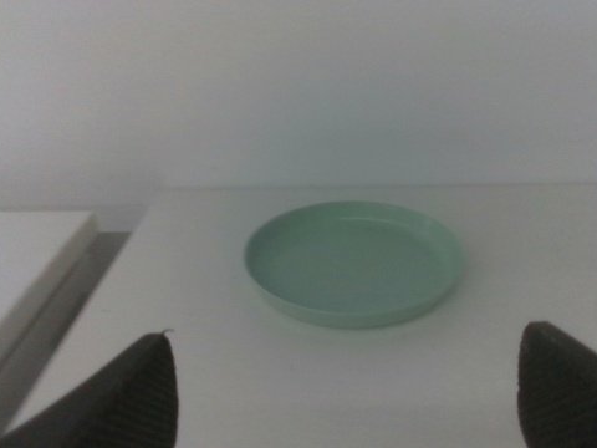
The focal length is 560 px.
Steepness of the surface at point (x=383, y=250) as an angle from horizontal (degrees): 1
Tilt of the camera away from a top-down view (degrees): 63
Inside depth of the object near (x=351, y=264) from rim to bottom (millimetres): 16
